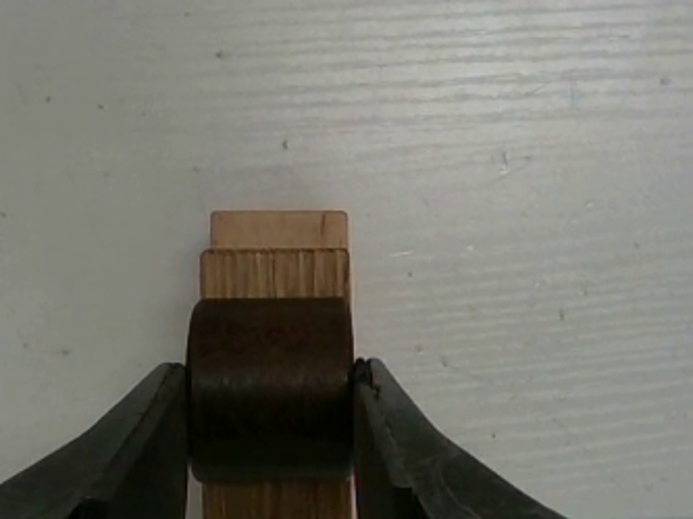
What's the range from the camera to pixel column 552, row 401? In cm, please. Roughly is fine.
about 21 centimetres

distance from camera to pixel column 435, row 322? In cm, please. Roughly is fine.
about 21 centimetres

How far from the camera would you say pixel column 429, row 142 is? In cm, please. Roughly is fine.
about 21 centimetres

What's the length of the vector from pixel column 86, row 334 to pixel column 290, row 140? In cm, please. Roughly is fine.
about 7 centimetres

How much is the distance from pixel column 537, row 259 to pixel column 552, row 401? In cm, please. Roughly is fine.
about 4 centimetres

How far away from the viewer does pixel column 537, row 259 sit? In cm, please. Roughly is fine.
about 21 centimetres

